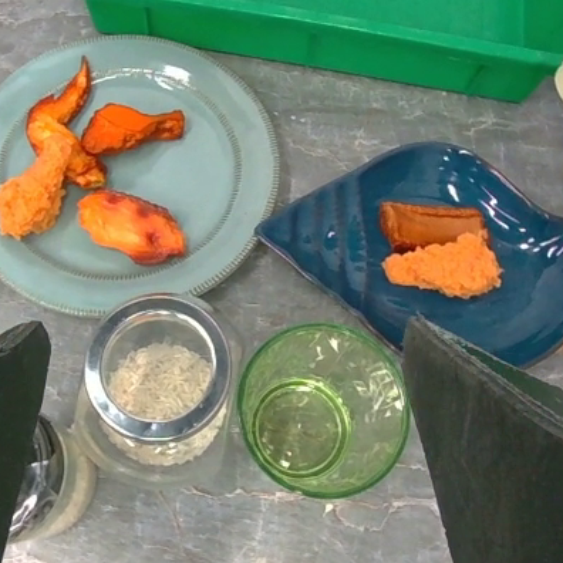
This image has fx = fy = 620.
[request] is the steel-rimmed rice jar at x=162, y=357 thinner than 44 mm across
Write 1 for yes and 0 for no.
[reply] 0
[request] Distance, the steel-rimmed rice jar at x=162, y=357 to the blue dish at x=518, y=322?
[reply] About 234 mm
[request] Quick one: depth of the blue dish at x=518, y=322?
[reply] About 385 mm
